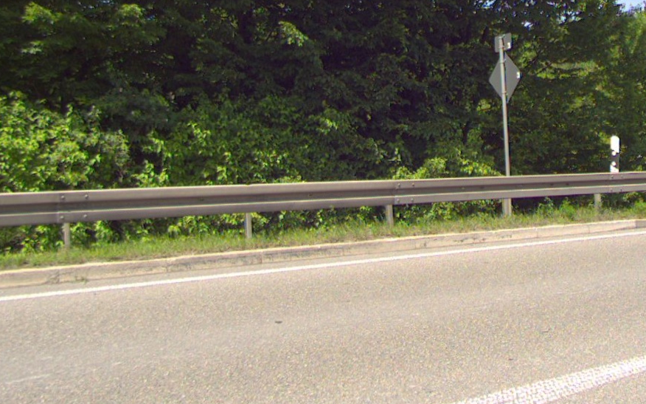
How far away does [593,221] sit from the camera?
10.3 meters

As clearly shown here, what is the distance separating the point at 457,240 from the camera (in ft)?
29.8

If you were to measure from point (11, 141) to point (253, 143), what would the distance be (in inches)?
131

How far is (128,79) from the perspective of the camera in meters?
12.8

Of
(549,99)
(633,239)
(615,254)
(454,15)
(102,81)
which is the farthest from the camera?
(549,99)

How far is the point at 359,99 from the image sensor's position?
39.0 feet

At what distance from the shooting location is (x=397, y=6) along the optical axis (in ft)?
39.9

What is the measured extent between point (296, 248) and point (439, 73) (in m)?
6.27

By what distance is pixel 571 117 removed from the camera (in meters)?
15.0

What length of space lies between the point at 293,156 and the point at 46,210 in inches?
188

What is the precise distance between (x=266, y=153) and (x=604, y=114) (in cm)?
814

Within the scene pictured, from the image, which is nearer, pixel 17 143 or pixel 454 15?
pixel 17 143

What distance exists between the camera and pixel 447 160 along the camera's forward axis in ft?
39.0

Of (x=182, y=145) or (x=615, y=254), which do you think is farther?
(x=182, y=145)

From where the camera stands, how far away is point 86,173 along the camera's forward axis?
10212 mm

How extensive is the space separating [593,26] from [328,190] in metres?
8.17

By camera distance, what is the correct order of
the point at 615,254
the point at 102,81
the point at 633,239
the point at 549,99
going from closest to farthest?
1. the point at 615,254
2. the point at 633,239
3. the point at 102,81
4. the point at 549,99

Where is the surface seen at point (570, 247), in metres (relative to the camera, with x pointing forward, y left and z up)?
(8.64, -2.98, -0.52)

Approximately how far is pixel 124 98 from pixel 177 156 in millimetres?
1112

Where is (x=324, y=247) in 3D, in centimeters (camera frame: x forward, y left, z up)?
(826, -2, -48)

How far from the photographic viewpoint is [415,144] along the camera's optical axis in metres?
12.8

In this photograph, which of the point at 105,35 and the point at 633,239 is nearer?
the point at 633,239

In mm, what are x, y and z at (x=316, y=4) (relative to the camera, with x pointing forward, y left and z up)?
(11987, 98, 3170)
